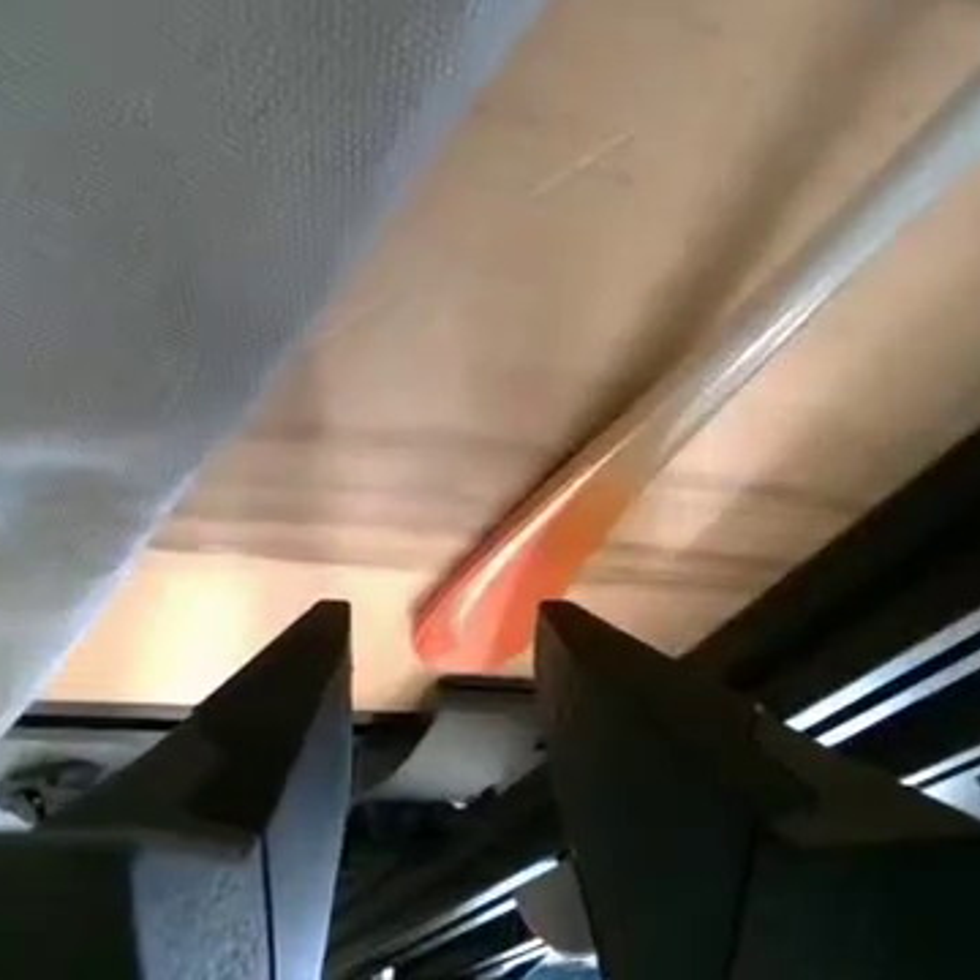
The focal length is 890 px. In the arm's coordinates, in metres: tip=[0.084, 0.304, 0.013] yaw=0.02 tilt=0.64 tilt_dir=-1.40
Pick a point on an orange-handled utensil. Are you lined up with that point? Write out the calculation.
Orange-handled utensil: at (592, 518)
Going straight down, the gripper lands at: (432, 513)
Error right in the picture ≈ 0.021 m
Error up in the picture ≈ -0.001 m
Picture right, in the arm's axes = (cos(yaw), sin(yaw)) = (cos(0.02), sin(0.02)) = (1.000, 0.020)
Picture up, in the arm's axes = (-sin(yaw), cos(yaw)) = (-0.020, 1.000)
Move = error right × picture right + error up × picture up = 0.021 × (1.000, 0.020) + (-0.001) × (-0.020, 1.000) = (0.021, -0.001) m
Goal = tip + move = (0.084, 0.304) + (0.021, -0.001) = (0.105, 0.303) m
Distance to move = √(0.021² + (-0.001)²) = 0.021 m
Lined up (within 0.02 m)? 0.021 ≥ 0.02, so no
